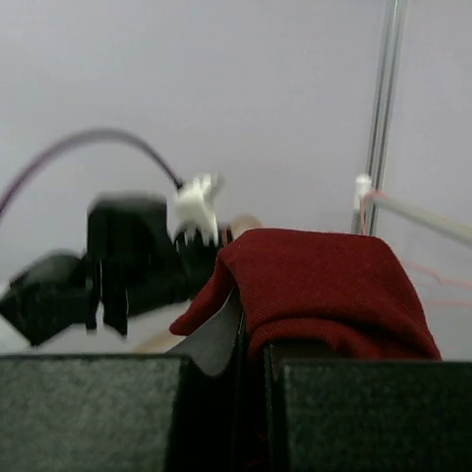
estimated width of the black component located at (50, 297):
8 centimetres
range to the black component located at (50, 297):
33 centimetres
